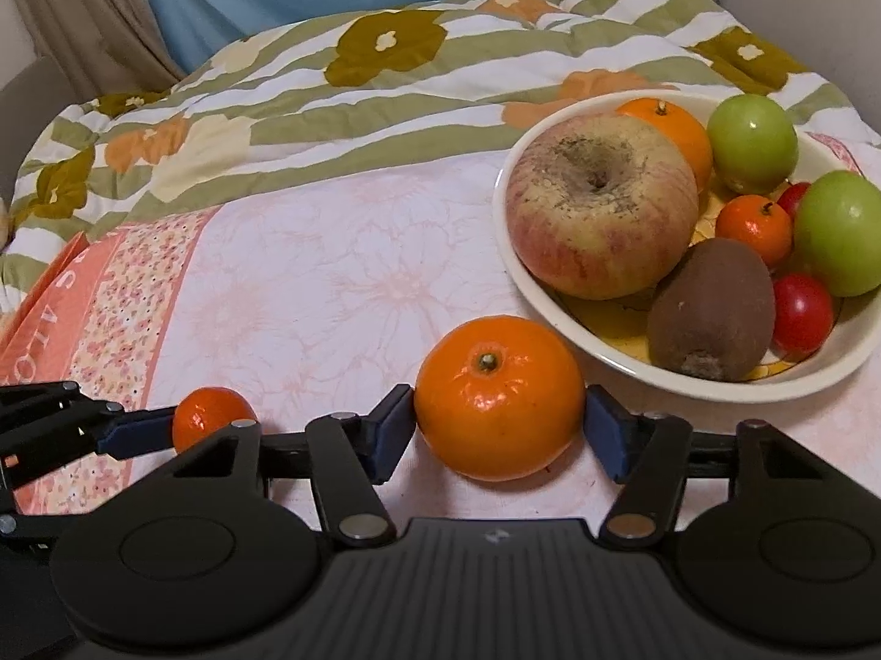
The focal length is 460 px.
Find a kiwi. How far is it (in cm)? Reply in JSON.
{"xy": [712, 317], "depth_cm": 14.3}
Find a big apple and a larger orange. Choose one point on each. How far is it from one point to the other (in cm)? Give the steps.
Big apple: pixel (602, 217), depth ≈ 14.1 cm
Larger orange: pixel (500, 397), depth ≈ 13.4 cm
Offset in the image plane ≈ 6.4 cm
Depth offset = 14.1 − 13.4 = 0.7 cm
Distance = √(offset in the image plane² + depth offset²) = √(6.4² + 0.7²) = 6.4 cm
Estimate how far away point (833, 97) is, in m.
0.511
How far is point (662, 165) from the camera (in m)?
0.142
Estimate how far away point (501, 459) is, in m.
0.133
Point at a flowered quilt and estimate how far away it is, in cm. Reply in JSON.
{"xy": [367, 70], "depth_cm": 75.0}
